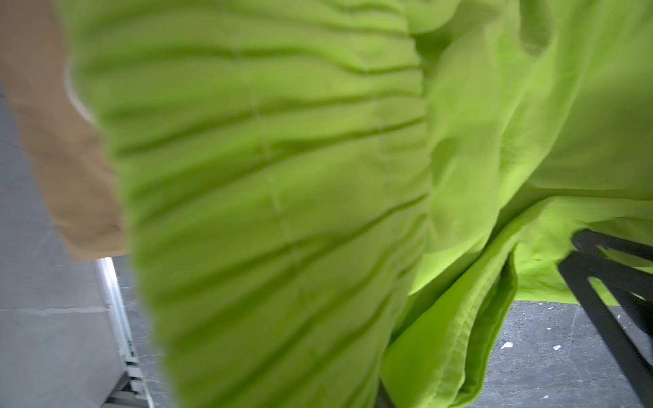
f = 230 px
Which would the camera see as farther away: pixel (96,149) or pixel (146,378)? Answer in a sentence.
As for pixel (96,149) and pixel (146,378), the farther away is pixel (146,378).

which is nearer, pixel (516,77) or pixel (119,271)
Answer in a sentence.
Between pixel (516,77) and pixel (119,271), the lens is nearest to pixel (516,77).

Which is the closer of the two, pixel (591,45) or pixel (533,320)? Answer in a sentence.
When pixel (591,45) and pixel (533,320) are compared by distance to the camera, the closer is pixel (591,45).

